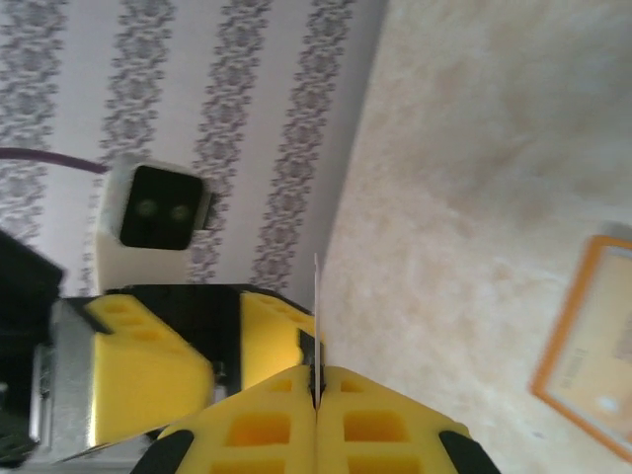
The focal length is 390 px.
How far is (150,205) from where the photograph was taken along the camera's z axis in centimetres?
19.0

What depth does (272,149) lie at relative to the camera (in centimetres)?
65.1

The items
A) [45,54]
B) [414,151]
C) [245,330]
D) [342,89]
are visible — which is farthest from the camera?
[342,89]

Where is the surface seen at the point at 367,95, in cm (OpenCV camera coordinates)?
(8.0, -22.6, 60.1)

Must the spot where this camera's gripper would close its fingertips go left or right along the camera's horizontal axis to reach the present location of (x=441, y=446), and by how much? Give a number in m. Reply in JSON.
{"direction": "right", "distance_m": 0.018}

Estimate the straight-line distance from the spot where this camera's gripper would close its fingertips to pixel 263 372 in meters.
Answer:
0.11

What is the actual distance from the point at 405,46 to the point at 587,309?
417 mm

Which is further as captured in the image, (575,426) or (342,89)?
(342,89)

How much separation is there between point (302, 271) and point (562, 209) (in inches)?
19.74

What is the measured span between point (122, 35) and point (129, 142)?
5.95 inches

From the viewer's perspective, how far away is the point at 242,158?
641 mm

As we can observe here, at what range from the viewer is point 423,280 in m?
0.39

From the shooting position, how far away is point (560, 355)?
0.23 meters

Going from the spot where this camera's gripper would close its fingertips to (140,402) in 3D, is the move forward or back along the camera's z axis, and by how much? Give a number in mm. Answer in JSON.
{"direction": "forward", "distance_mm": 25}

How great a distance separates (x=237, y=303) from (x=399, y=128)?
1.171 feet

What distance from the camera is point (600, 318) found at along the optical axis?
0.689 feet

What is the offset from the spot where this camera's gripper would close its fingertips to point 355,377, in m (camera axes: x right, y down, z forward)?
(0.008, -0.006, -0.010)

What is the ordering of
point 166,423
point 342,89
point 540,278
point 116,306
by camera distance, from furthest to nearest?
point 342,89, point 540,278, point 116,306, point 166,423

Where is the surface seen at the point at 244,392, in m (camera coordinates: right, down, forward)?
(-0.014, 0.030, 0.077)

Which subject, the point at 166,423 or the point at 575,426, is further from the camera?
the point at 575,426

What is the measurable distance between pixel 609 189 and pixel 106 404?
0.28 m

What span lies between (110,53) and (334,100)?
13.62 inches

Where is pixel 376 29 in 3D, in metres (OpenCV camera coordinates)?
(0.102, -0.357, 0.649)

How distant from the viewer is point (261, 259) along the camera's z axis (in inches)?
27.08

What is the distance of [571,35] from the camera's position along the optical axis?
0.890 ft

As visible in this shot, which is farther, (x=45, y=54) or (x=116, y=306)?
(x=45, y=54)

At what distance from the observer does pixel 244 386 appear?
20.3 centimetres
